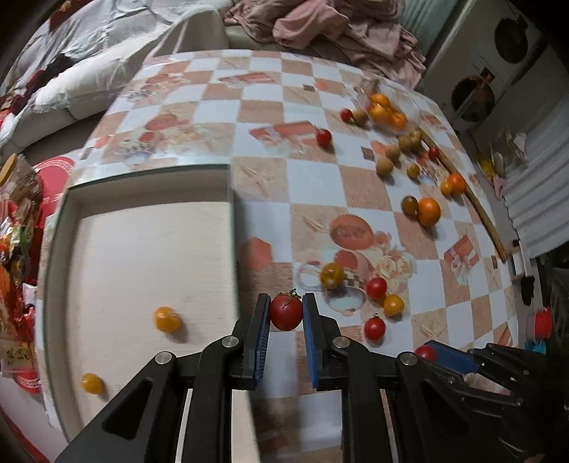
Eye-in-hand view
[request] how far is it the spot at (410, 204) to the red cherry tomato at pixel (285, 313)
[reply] Estimated: 22.0 cm.
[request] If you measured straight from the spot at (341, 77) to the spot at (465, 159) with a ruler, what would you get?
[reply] 33.9 cm or so.
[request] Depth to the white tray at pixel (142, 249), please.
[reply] Approximately 18.0 cm.
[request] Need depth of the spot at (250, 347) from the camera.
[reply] Approximately 7.7 cm.
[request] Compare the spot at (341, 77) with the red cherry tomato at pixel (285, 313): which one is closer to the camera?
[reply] The red cherry tomato at pixel (285, 313), by the look of it.
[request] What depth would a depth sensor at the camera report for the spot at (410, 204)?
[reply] Around 24.1 cm.
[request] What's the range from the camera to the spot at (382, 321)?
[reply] 18.3 cm from the camera.
